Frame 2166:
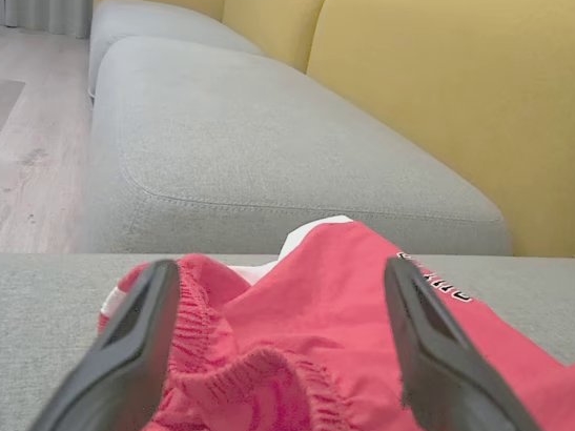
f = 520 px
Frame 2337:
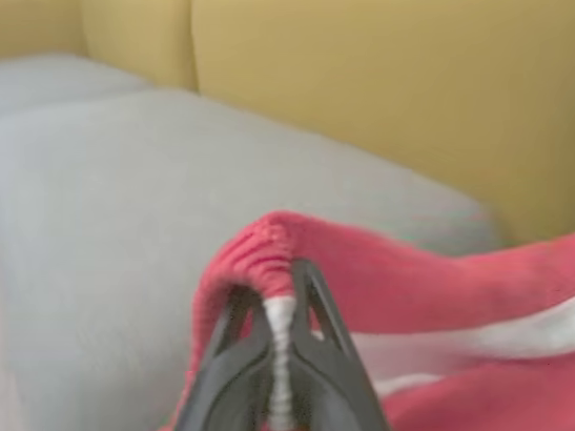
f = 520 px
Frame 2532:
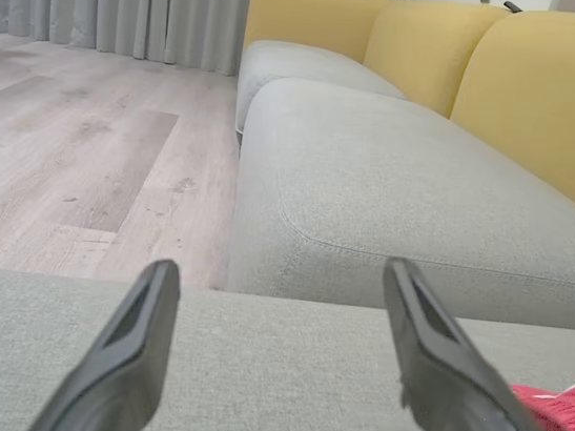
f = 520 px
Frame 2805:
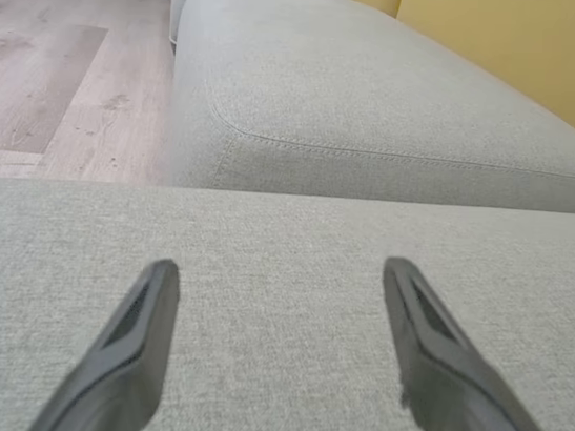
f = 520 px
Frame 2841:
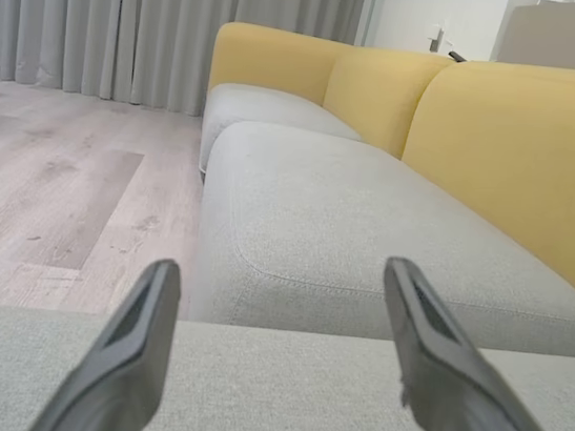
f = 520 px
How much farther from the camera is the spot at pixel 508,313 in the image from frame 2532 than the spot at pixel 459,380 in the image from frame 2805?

51.0 centimeters

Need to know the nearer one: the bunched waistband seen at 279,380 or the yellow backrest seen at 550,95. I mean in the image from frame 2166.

The bunched waistband

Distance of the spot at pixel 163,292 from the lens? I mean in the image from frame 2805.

9.4 centimeters

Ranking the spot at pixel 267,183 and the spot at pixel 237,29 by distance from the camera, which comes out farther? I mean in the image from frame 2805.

The spot at pixel 237,29

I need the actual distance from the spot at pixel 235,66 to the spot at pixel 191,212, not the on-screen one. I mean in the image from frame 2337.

72.7 centimeters

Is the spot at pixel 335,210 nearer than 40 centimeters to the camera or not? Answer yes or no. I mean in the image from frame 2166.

No

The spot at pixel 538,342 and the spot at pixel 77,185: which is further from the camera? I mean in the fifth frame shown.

The spot at pixel 77,185

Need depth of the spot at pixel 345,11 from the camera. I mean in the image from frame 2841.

354.7 centimeters

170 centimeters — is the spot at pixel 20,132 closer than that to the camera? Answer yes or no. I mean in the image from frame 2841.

No

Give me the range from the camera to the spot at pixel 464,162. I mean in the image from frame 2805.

56.5 centimeters

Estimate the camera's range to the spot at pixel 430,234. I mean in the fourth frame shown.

30.9 centimeters

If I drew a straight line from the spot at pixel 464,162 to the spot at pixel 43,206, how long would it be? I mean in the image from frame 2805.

44.0 centimeters

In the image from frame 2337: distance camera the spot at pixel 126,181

70.9 centimeters

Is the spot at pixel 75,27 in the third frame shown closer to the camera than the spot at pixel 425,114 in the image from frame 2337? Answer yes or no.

No

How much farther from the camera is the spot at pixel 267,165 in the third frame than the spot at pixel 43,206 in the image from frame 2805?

55.0 centimeters

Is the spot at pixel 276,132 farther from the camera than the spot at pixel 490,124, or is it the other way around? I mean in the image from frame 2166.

The spot at pixel 490,124

